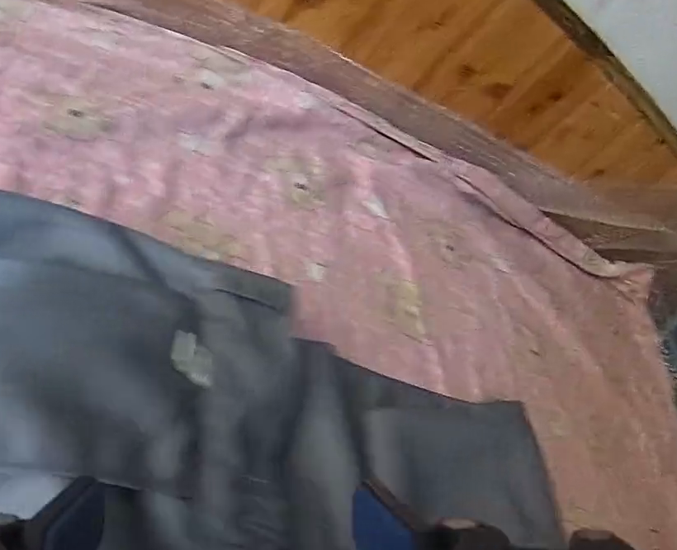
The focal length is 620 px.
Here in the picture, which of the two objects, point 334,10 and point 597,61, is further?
point 597,61

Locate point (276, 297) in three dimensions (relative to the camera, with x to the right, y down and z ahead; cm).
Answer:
(-3.1, 1.1, 30.3)

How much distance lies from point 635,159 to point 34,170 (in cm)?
70.2

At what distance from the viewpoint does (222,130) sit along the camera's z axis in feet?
1.433

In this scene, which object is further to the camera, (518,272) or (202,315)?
(518,272)

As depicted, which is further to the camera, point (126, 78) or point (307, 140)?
point (307, 140)

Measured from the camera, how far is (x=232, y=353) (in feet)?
0.843

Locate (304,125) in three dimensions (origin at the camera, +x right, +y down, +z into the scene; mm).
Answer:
(-26, -124, 505)

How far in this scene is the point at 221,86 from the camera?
0.461 metres

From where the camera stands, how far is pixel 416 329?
45.7cm

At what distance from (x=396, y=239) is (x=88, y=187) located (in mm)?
261

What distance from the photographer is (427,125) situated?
0.604 metres

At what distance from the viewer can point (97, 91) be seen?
38.0 cm

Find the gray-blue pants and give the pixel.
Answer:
(76, 368)

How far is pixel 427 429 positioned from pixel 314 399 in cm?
8.9

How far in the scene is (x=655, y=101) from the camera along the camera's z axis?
0.663 metres

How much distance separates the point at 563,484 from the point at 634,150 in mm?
453

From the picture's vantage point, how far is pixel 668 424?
2.385 feet
